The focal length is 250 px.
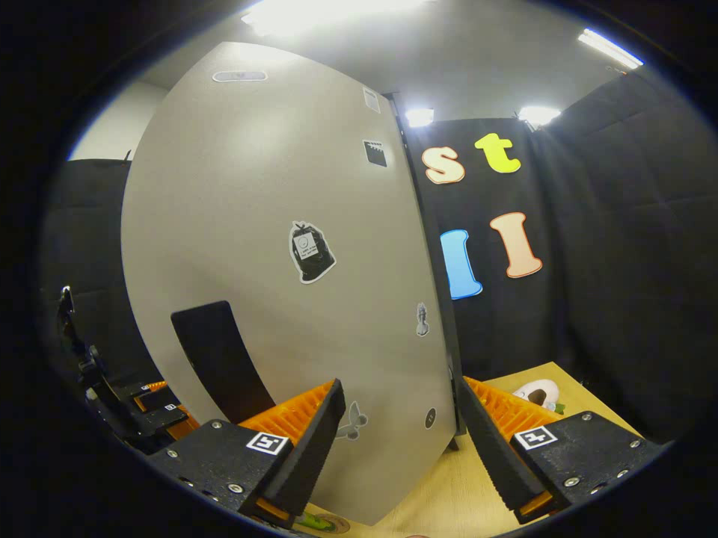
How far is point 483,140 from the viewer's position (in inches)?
37.09

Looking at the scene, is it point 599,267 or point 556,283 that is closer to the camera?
point 599,267

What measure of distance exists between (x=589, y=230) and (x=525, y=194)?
1.179ft

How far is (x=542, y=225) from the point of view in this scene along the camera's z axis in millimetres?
799

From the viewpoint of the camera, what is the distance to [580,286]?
2.130 feet

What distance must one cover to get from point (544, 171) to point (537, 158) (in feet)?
0.360

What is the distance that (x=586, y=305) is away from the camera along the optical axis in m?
0.611

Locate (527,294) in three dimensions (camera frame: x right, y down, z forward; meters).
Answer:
(0.681, 0.118, 0.789)

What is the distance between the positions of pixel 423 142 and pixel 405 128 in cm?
82.7

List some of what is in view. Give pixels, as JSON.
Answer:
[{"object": "dark handle", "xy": [217, 359]}, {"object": "coaster", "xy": [325, 522]}]

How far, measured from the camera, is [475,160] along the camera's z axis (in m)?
0.939

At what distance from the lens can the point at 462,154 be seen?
96.0 cm

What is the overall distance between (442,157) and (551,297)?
887 mm

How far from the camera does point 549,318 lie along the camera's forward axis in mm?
742

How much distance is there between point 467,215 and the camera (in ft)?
2.991

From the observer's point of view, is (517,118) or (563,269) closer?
(563,269)

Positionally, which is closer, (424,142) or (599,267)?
(599,267)

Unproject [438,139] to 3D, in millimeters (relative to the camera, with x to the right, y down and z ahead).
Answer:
(375, -759, 1000)
